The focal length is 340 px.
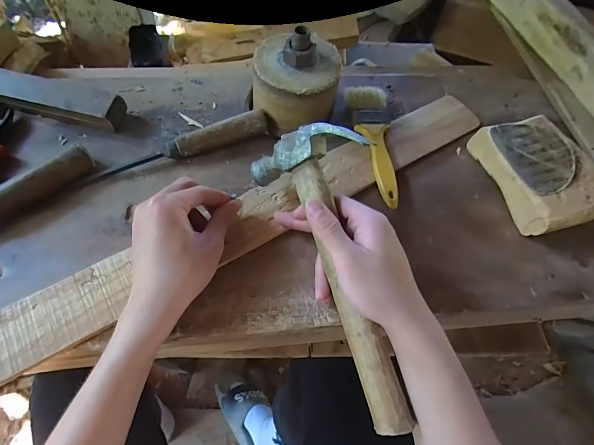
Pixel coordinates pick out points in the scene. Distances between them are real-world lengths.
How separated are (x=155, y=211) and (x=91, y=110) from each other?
0.20 metres

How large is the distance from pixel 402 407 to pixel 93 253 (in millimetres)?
325

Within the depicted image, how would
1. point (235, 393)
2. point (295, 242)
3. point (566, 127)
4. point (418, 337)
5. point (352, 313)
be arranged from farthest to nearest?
point (235, 393) → point (566, 127) → point (295, 242) → point (352, 313) → point (418, 337)

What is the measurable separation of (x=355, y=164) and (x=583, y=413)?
3.591ft

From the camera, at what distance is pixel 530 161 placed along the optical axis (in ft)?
1.27

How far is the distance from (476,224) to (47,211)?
467 mm

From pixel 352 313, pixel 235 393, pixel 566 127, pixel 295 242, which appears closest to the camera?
pixel 352 313

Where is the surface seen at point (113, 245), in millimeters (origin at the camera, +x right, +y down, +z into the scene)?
(-191, 24, 335)

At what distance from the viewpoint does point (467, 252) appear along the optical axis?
37.5 cm

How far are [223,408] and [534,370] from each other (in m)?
0.90

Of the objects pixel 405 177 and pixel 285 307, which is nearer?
pixel 285 307

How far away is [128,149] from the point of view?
0.39 meters

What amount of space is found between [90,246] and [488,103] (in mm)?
540

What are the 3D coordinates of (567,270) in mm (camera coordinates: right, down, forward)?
(275, 50, 376)

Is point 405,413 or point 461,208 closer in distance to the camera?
point 405,413

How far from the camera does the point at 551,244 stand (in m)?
0.39

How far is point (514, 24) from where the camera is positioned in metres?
0.56

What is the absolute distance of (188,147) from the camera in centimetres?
37.8

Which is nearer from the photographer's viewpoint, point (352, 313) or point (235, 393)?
point (352, 313)

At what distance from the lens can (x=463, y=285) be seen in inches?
13.99

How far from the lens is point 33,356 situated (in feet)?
0.89

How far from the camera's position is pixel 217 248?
30.3 cm

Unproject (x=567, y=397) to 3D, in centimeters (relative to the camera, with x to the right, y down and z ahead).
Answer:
(75.3, 49.1, 102.9)
